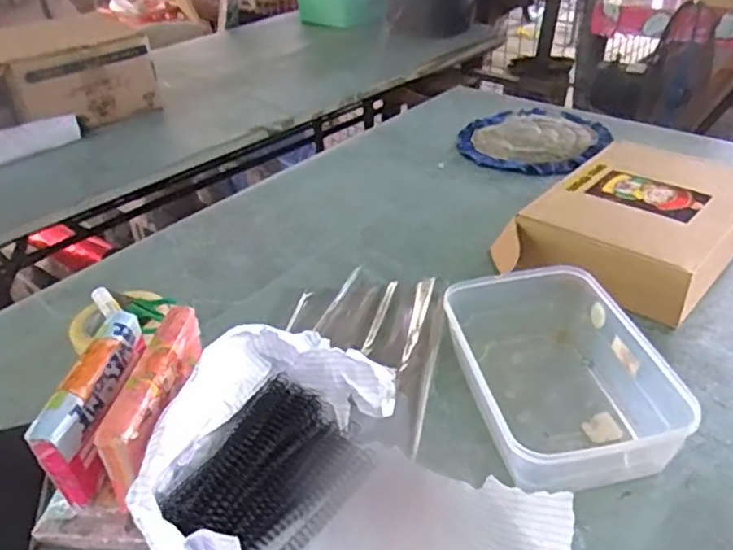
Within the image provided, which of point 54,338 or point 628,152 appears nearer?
point 54,338

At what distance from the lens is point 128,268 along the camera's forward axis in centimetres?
85.8

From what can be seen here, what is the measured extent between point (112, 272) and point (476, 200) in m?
0.527

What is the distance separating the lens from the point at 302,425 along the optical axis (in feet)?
1.869

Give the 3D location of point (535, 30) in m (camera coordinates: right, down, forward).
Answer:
(0.652, -0.942, 2.470)

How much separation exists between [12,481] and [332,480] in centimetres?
30.6

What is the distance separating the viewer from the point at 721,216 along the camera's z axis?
743 mm

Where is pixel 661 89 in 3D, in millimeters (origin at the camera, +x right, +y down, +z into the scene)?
(794, -500, 1722)

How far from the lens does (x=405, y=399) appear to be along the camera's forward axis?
635 millimetres

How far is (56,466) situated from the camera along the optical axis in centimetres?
48.7

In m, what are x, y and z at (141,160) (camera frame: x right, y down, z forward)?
(-0.554, -0.281, 1.575)

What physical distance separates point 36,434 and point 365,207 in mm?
579

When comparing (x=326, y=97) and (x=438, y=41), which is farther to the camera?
(x=438, y=41)

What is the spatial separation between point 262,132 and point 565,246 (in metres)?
1.114

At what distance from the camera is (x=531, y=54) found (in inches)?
99.73

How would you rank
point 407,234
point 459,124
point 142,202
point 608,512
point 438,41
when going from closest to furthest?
point 608,512, point 407,234, point 459,124, point 142,202, point 438,41

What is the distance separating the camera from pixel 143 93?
73.62 inches

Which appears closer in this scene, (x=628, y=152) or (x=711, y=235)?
(x=711, y=235)

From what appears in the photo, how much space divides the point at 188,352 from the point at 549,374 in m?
0.354

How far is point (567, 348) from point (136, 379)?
16.64 inches

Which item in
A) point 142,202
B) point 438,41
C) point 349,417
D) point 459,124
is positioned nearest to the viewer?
point 349,417

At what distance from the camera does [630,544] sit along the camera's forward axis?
48.8 cm

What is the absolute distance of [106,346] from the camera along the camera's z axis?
0.547 meters
